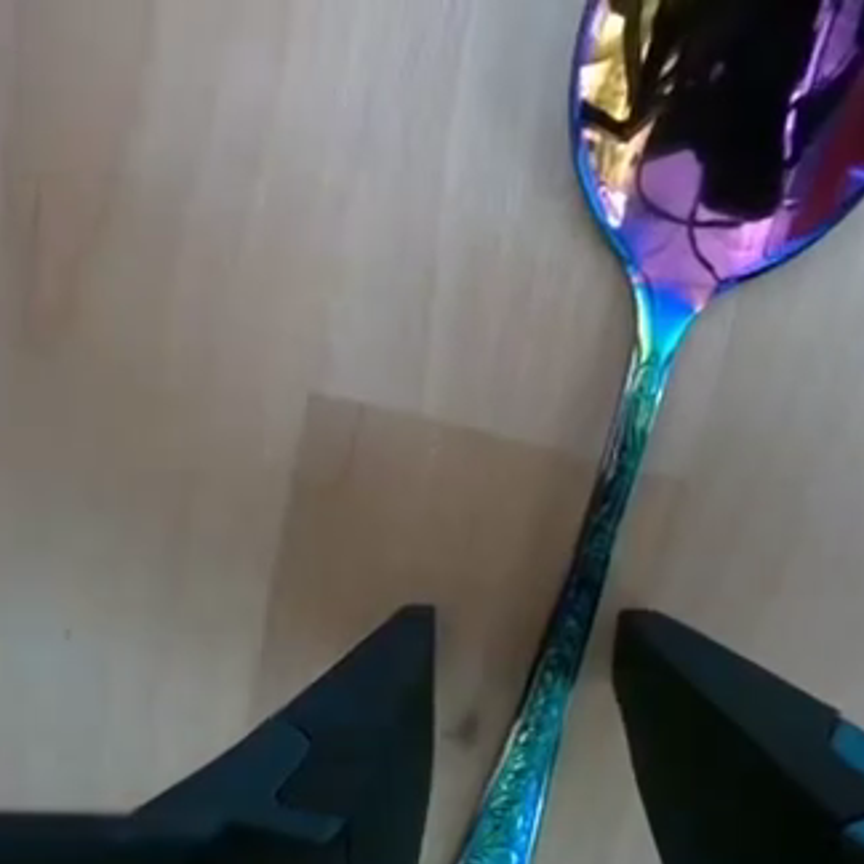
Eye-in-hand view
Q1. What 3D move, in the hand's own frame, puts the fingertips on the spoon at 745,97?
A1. 0.9 inches right, 2.5 inches up and 0.2 inches forward.

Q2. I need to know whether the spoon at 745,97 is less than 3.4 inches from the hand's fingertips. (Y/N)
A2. Y.

